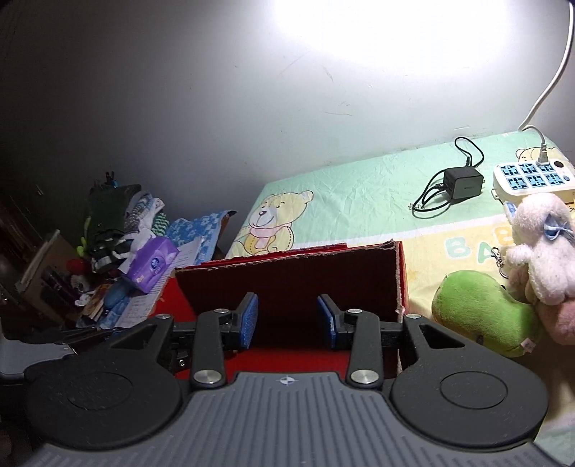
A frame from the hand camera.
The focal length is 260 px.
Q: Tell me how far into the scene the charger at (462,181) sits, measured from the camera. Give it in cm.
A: 35.7 centimeters.
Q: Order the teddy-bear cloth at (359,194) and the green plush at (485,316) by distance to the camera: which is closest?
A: The nearer one is the green plush.
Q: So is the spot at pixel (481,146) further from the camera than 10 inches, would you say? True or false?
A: true
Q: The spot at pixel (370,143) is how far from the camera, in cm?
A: That's 57.9 centimeters.
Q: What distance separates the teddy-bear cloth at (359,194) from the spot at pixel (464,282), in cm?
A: ~32.4 centimeters
